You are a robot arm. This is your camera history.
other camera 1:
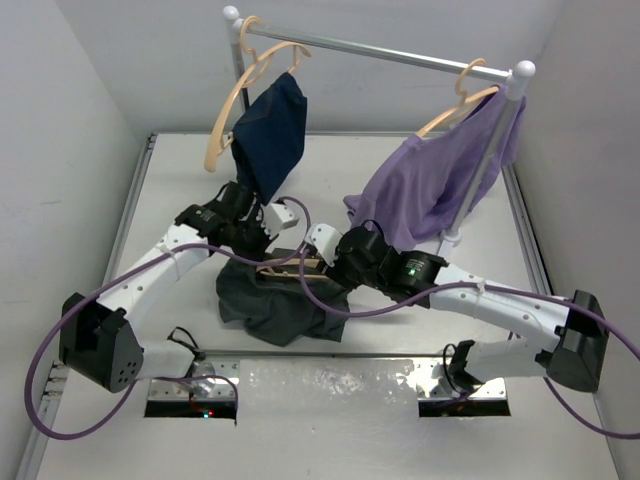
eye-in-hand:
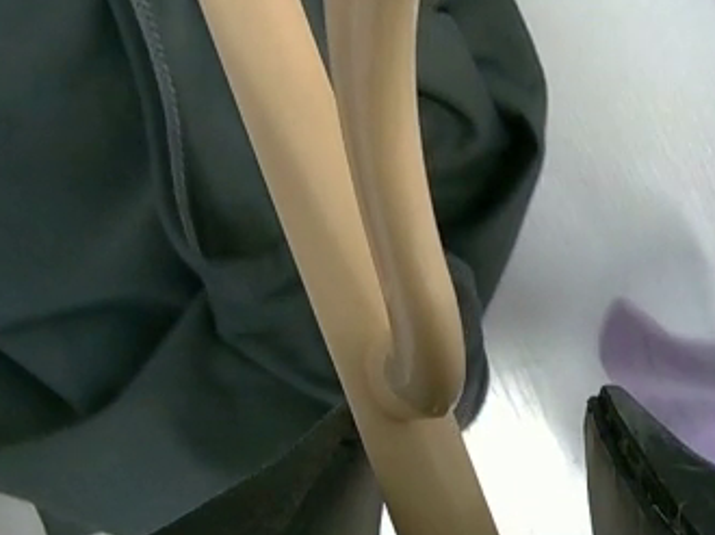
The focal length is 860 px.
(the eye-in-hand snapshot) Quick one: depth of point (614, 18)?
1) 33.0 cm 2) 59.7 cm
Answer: 1) 33.0 cm
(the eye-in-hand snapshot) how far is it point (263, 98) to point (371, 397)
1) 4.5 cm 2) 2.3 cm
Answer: 1) 4.5 cm
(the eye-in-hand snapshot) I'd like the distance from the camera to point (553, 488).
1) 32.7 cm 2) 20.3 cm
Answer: 1) 32.7 cm
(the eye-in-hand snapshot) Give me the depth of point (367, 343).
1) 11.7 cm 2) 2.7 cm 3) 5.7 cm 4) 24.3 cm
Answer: 1) 11.7 cm
